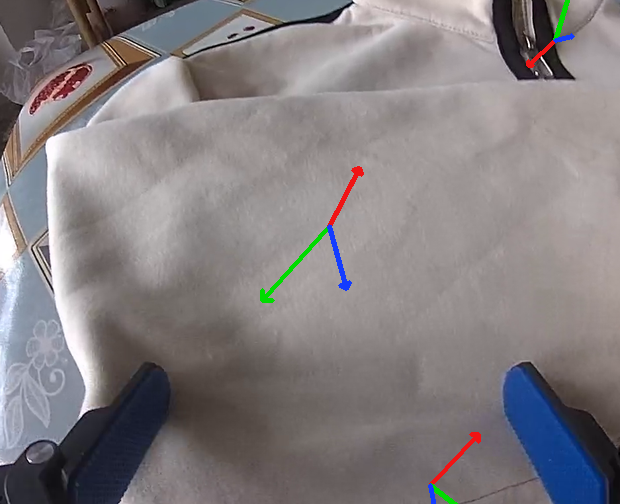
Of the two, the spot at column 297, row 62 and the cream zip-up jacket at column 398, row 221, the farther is the spot at column 297, row 62.
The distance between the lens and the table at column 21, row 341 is 0.132 metres.
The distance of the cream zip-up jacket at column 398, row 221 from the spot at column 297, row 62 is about 0.109 metres.
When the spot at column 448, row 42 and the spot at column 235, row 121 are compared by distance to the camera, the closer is the spot at column 235, row 121.
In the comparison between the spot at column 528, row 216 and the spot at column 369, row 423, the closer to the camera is the spot at column 369, row 423.
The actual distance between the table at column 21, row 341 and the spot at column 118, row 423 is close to 0.091 metres.
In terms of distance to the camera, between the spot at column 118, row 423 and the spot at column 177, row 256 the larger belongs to the spot at column 177, row 256.
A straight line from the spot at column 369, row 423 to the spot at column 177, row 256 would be 0.076 metres long.
